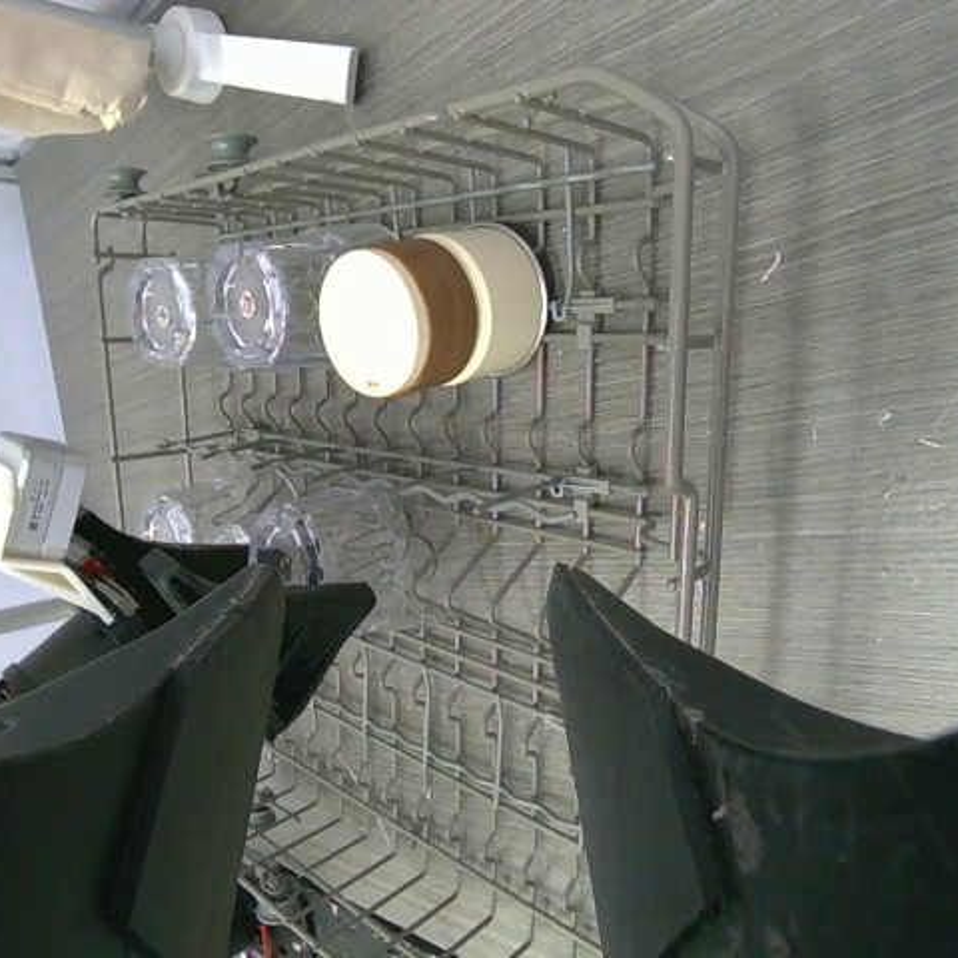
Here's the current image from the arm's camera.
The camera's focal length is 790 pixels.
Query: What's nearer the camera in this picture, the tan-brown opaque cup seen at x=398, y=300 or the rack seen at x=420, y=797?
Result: Pretty sure it's the tan-brown opaque cup.
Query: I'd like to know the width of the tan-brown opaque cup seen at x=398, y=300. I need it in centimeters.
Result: Just about 7.1 cm.
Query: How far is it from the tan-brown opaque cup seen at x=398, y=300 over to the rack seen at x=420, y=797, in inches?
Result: Approximately 13.5 in.
